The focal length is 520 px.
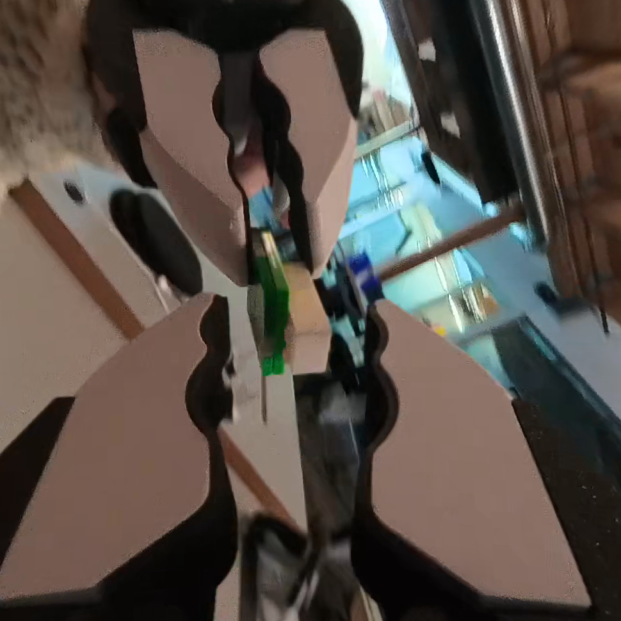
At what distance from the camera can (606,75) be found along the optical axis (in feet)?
13.63

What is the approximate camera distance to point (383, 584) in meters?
0.07

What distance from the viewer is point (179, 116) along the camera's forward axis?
0.525 feet

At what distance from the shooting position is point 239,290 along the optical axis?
1.19m

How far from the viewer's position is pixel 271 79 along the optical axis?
6.84 inches

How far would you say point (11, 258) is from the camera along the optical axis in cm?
53.5

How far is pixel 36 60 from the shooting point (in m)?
0.24

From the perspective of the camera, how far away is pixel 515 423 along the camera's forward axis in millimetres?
88

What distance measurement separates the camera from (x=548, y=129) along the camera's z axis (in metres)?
5.19
